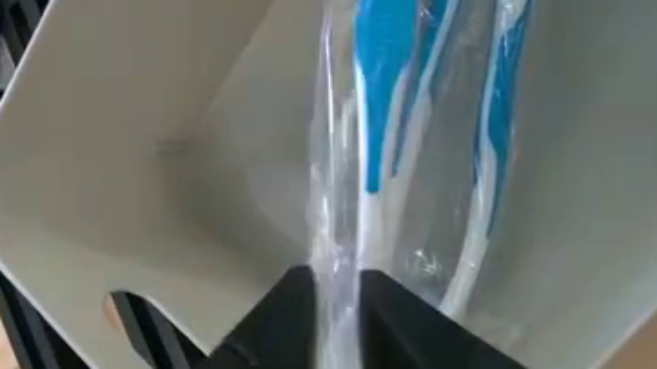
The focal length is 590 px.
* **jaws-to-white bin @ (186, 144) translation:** left: 0.040 m, then up: 0.009 m, then forward: 0.087 m
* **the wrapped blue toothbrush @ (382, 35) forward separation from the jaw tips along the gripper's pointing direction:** 0.047 m
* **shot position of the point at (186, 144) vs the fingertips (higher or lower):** higher
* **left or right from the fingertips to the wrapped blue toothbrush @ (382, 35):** right
